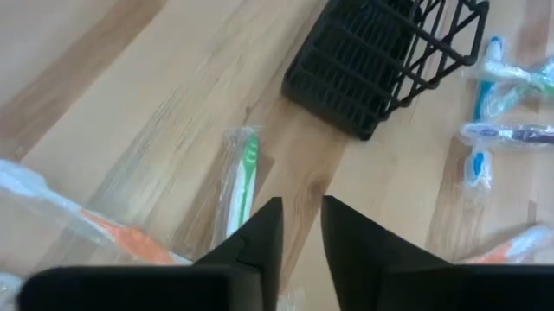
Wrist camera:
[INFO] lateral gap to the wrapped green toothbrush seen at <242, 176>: Left by 3.4 centimeters.
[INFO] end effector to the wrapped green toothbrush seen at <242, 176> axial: 7.2 centimeters.
